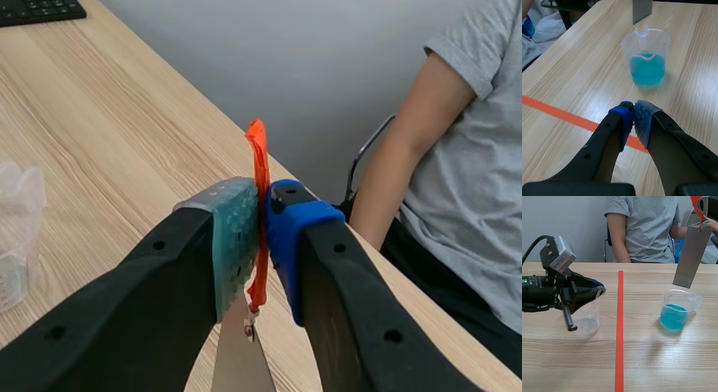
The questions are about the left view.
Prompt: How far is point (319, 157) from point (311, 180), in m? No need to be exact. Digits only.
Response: 0.08

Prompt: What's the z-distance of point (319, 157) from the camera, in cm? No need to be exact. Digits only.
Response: 114

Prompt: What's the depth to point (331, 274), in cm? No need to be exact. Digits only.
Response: 8

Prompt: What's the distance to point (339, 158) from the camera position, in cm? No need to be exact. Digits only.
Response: 114

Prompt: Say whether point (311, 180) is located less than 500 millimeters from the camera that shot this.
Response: no

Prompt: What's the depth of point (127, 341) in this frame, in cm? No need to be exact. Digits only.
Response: 7

